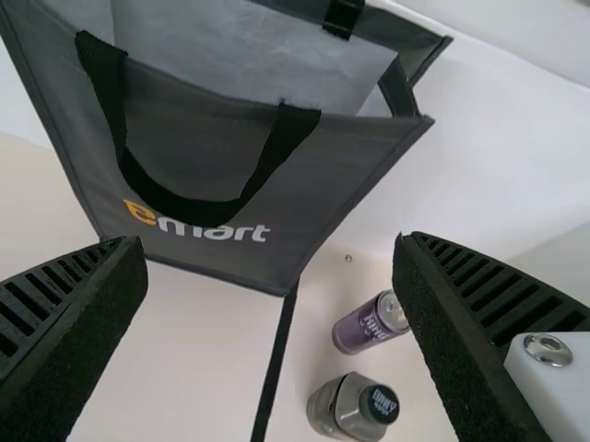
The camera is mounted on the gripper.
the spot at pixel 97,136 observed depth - 28 cm
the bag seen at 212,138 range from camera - 25 cm
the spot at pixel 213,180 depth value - 29 cm
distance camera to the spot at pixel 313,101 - 38 cm
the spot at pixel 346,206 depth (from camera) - 34 cm
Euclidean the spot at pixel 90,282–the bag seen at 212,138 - 17 cm
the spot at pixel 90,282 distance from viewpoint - 9 cm
